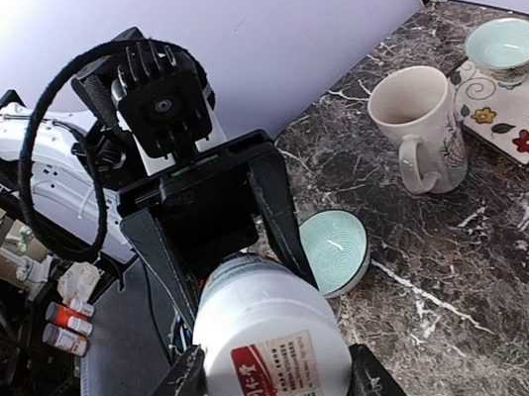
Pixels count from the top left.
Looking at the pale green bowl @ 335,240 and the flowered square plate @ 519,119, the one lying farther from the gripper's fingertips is the flowered square plate.
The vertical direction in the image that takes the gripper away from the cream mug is down.
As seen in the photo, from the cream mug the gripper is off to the left.
